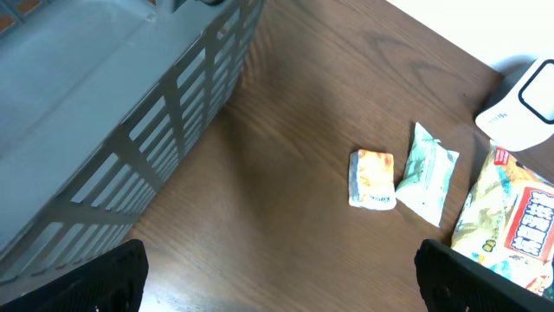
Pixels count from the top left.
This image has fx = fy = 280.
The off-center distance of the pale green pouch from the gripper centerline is 18.6 centimetres to the right.
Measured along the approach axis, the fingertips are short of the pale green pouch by 23.7 centimetres.
